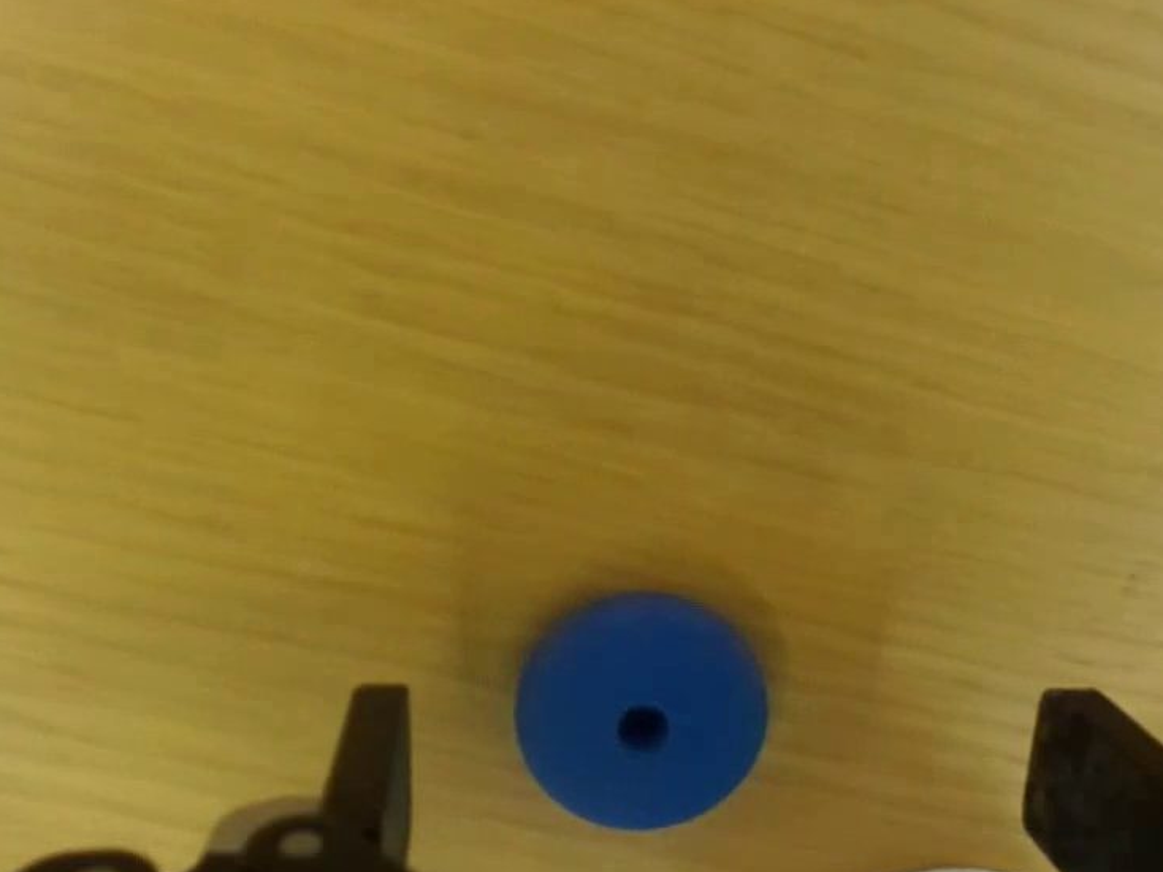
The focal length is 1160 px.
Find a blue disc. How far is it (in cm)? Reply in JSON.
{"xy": [637, 693], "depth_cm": 17.2}
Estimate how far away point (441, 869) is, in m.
0.192
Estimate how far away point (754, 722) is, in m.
0.176
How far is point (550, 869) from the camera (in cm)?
19.3
